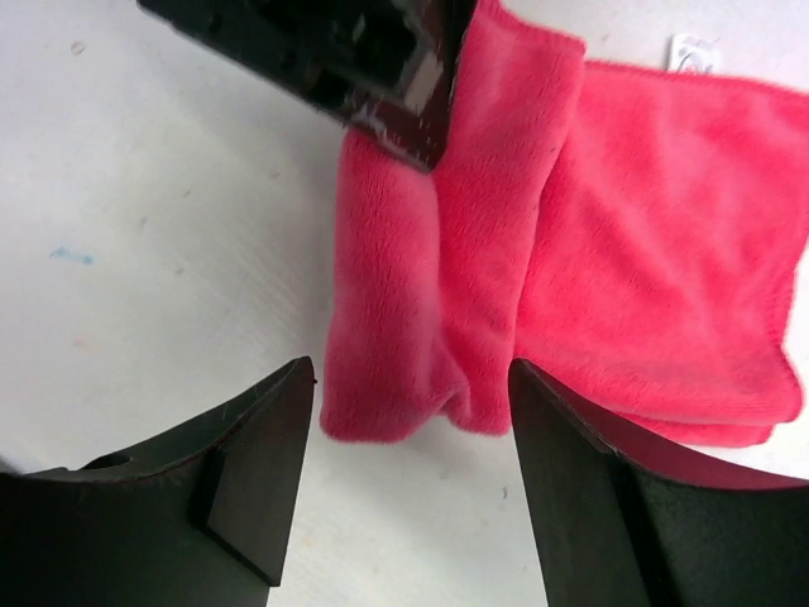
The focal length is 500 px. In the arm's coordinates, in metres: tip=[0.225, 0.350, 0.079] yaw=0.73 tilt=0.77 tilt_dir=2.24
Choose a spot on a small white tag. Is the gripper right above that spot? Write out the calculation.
Small white tag: at (692, 56)
Where the gripper would land: (408, 362)
Gap right in the image ~ 0.123 m
Gap up in the image ~ 0.118 m
Image right, in the arm's axes = (cos(yaw), sin(yaw)) = (cos(0.73), sin(0.73)) = (0.745, 0.667)
Image up, in the arm's axes = (-sin(yaw), cos(yaw)) = (-0.667, 0.745)
Move = gap right * image right + gap up * image up = 0.123 * (0.745, 0.667) + 0.118 * (-0.667, 0.745) = (0.013, 0.170) m
Target = tip + move = (0.225, 0.350) + (0.013, 0.170) = (0.238, 0.520) m
Distance to move = sqrt(0.013**2 + 0.170**2) = 0.170 m
Lined up (within 0.02 m)? 0.170 >= 0.02, so no
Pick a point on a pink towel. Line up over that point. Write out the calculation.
Pink towel: at (604, 230)
Where the gripper would land: (408, 362)
Gap right in the image ~ 0.083 m
Gap up in the image ~ 0.044 m
Image right, in the arm's axes = (cos(yaw), sin(yaw)) = (cos(0.73), sin(0.73)) = (0.745, 0.667)
Image up, in the arm's axes = (-sin(yaw), cos(yaw)) = (-0.667, 0.745)
Move = gap right * image right + gap up * image up = 0.083 * (0.745, 0.667) + 0.044 * (-0.667, 0.745) = (0.032, 0.088) m
Target = tip + move = (0.225, 0.350) + (0.032, 0.088) = (0.257, 0.438) m
Distance to move = sqrt(0.032**2 + 0.088**2) = 0.094 m
Lined up already (within 0.02 m)? 0.094 >= 0.02, so no
